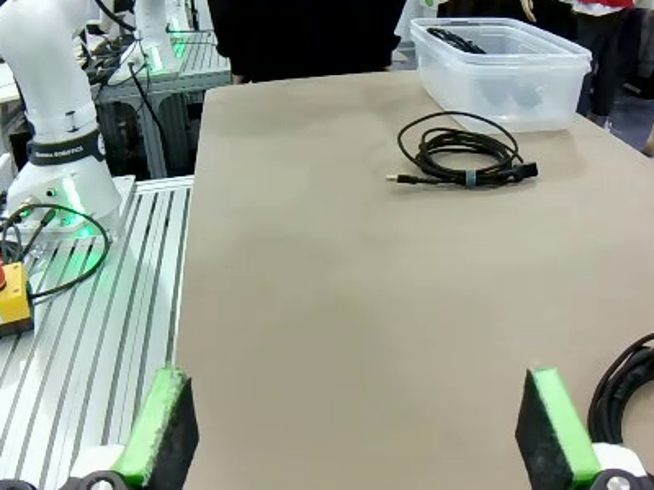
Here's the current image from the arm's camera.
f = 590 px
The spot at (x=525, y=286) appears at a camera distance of 48.1 centimeters.
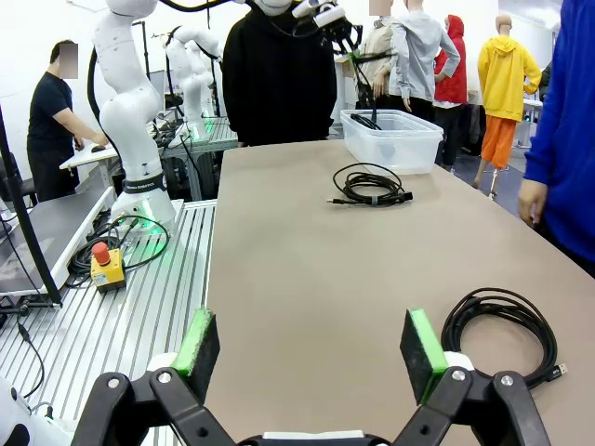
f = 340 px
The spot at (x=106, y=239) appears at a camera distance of 82.3 centimeters.
